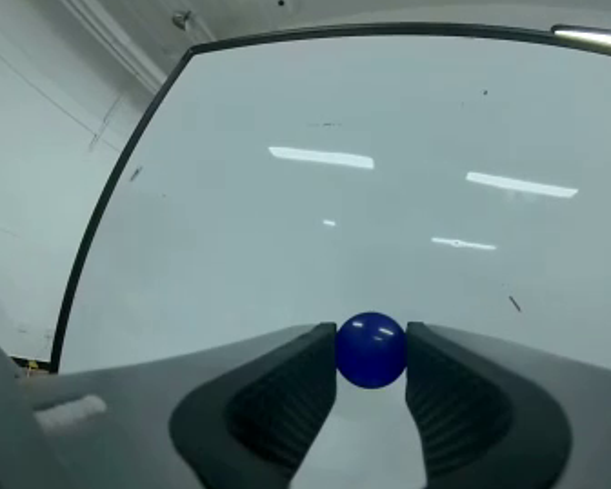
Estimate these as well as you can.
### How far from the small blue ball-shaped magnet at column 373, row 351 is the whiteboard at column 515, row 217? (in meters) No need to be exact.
That's roughly 0.12 m.

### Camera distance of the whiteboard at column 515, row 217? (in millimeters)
The depth is 142 mm.

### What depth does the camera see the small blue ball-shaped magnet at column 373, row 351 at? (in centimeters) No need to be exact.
11 cm or so.

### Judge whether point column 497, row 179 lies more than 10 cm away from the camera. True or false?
True.

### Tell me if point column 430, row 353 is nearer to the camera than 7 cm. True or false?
False.

